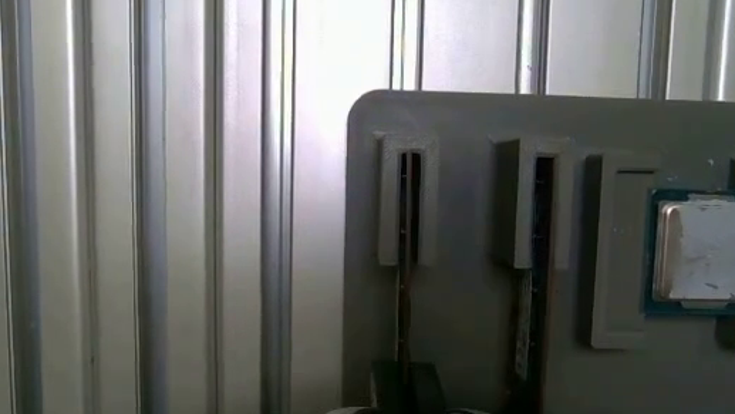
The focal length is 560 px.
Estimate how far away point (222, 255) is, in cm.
17.5
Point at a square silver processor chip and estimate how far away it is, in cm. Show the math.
Pixel: (710, 235)
Edge pixels: (704, 304), (712, 195)
Size in the image = √((712 - 704)² + (304 - 195)²) = 109 px
True size ≈ 3.2 cm
Distance = focal length × true size / size in the image = 560 × 3.2 / 109 = 16.4 cm
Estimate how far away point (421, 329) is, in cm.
16.9
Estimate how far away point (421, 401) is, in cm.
13.3
